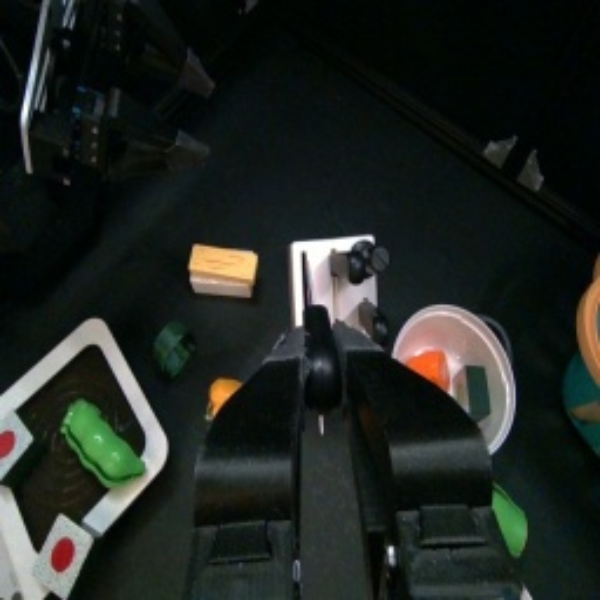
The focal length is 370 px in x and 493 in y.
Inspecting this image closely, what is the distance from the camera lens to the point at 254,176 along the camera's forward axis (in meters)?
0.499

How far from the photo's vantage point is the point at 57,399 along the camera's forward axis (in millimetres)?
376

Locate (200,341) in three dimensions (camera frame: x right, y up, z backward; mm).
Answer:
(-115, -28, -426)

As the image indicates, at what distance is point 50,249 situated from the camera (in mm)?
438

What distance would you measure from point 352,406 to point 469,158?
0.477m

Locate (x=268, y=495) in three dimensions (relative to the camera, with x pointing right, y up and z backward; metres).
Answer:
(-0.006, -0.027, -0.071)

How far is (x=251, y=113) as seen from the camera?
53.5 cm

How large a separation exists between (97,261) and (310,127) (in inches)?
12.38

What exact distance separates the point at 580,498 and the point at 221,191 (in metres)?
0.483

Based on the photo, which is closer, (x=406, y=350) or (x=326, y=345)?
(x=326, y=345)

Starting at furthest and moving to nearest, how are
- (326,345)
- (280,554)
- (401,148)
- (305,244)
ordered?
(401,148), (305,244), (326,345), (280,554)

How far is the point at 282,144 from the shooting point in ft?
1.698

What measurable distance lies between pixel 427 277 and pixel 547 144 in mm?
188

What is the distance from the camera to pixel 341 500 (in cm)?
37.3

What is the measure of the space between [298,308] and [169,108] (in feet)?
1.152

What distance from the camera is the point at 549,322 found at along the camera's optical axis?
430 millimetres

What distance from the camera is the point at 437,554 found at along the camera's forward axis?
6.7 cm

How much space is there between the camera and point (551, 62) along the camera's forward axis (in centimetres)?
39.7

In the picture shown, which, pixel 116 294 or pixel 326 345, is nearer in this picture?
pixel 326 345

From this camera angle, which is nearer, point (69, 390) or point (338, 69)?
point (69, 390)

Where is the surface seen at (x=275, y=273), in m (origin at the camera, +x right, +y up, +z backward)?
(-0.030, 0.032, -0.454)

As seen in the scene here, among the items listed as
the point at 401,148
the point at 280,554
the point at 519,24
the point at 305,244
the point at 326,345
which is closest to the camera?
the point at 280,554

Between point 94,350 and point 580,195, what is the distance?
585 mm
